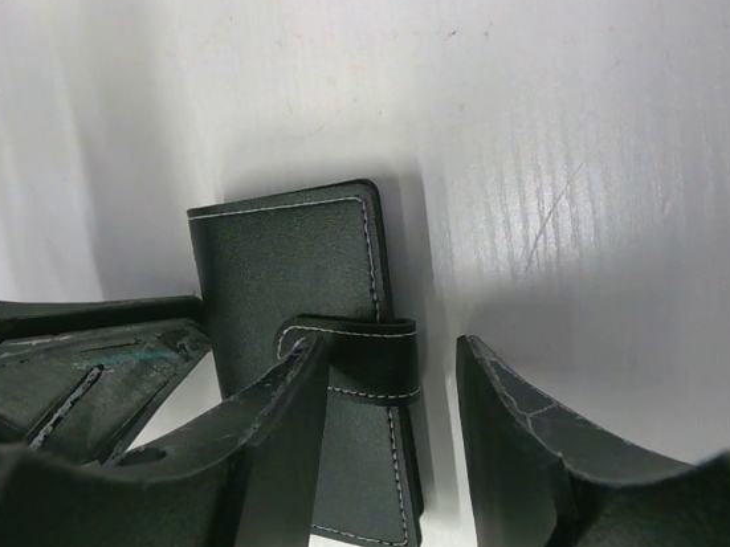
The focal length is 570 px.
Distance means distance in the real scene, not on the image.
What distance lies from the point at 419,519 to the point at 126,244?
166 millimetres

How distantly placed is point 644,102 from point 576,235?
31 millimetres

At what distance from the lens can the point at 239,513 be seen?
6.6 cm

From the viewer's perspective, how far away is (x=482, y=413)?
102 mm

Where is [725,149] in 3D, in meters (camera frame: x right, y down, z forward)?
(0.070, -0.024, 0.108)

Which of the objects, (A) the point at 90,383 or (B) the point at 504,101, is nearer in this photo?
(B) the point at 504,101

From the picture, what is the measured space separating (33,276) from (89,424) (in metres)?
0.150

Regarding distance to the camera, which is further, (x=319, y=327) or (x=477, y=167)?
(x=319, y=327)

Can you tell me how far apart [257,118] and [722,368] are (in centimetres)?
14.7

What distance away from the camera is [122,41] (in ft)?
0.731

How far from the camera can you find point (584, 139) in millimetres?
124

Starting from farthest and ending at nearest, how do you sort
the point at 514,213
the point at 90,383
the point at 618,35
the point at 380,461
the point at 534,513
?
1. the point at 90,383
2. the point at 380,461
3. the point at 514,213
4. the point at 618,35
5. the point at 534,513

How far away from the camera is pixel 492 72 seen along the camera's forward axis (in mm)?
134

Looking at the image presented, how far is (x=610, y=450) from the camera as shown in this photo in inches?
2.89

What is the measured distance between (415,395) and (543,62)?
0.090 m

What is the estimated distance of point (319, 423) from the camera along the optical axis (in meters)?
0.133

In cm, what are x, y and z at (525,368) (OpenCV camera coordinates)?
(4.1, 2.4, 14.3)

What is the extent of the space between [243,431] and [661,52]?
0.106 metres

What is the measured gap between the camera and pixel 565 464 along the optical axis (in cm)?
6.6

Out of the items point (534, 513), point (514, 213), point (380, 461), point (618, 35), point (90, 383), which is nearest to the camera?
point (534, 513)

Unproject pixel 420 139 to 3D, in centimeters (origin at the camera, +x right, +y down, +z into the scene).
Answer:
(1.5, -3.5, 15.0)

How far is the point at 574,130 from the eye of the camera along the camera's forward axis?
0.410 ft

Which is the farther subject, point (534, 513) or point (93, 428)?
point (93, 428)
